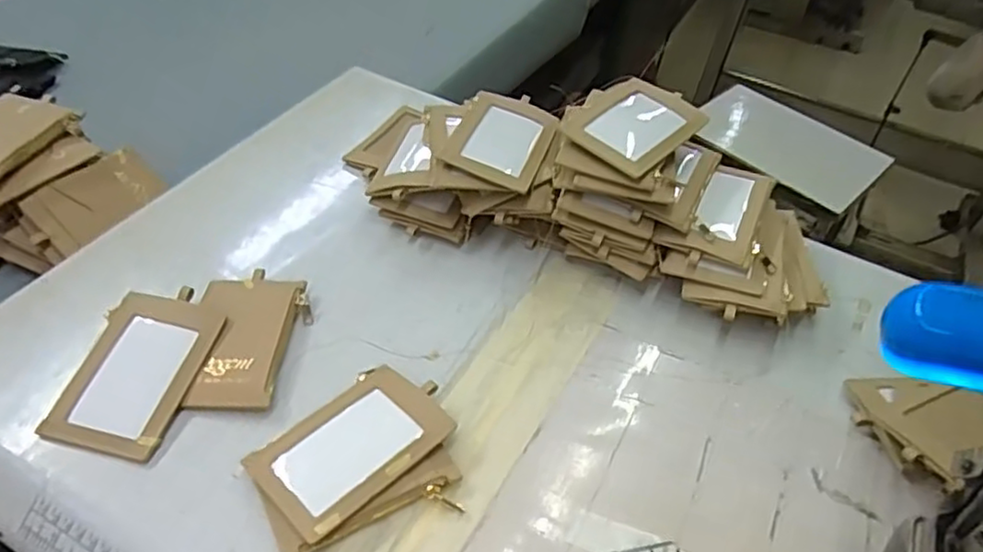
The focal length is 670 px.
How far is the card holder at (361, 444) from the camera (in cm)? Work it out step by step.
Opposite edges: (278, 509), (426, 390)
True size ≈ 11.6 cm
Size in pixels = sqrt((426 - 278)^2 + (509 - 390)^2) = 190 px
Depth = focal length * true size / size in pixels = 670 * 11.6 / 190 = 40.9 cm
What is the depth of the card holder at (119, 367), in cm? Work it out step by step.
Opposite edges: (186, 292), (89, 450)
True size ≈ 12.1 cm
Size in pixels = sqrt((186 - 89)^2 + (450 - 292)^2) = 185 px
Depth = focal length * true size / size in pixels = 670 * 12.1 / 185 = 43.8 cm
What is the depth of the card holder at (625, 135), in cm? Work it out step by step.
Opposite edges: (560, 128), (707, 117)
True size ≈ 11.2 cm
Size in pixels = sqrt((707 - 560)^2 + (128 - 117)^2) = 147 px
Depth = focal length * true size / size in pixels = 670 * 11.2 / 147 = 51.0 cm
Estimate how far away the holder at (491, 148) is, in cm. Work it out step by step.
Opposite edges: (459, 122), (544, 160)
True size ≈ 7.4 cm
Size in pixels = sqrt((544 - 459)^2 + (160 - 122)^2) = 93 px
Depth = focal length * true size / size in pixels = 670 * 7.4 / 93 = 53.3 cm
